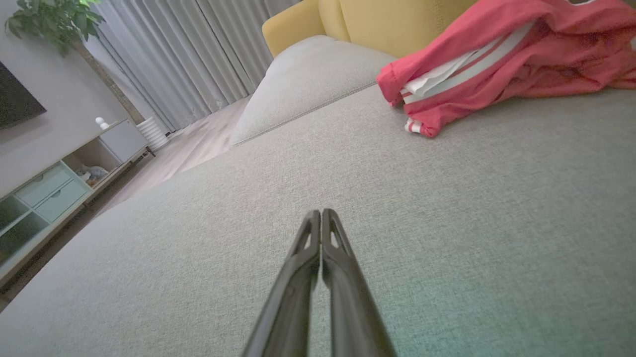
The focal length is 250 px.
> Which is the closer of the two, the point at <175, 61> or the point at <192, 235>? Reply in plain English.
Between the point at <175, 61> and the point at <192, 235>, the one more in the foreground is the point at <192, 235>.
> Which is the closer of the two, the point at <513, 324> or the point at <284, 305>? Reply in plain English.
Between the point at <513, 324> and the point at <284, 305>, the one more in the foreground is the point at <284, 305>.
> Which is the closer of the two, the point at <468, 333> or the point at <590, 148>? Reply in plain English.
Between the point at <468, 333> and the point at <590, 148>, the one more in the foreground is the point at <468, 333>.
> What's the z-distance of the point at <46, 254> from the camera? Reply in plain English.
The distance from the camera to the point at <46, 254> is 171.1 cm.
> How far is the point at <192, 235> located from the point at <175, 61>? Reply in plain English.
The point at <175, 61> lies at a distance from the point at <192, 235> of about 395.3 cm.
